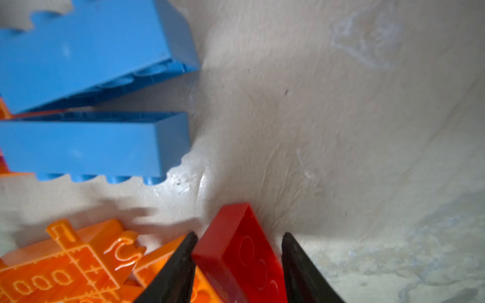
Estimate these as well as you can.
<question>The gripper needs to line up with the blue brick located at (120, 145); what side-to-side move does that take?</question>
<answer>It comes to 1.6 inches to the left.</answer>
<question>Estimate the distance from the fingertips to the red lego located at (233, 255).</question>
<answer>0.8 inches in a straight line.</answer>
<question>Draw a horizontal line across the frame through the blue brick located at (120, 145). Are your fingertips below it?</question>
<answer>Yes.</answer>
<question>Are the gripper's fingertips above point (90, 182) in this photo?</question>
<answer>No.</answer>
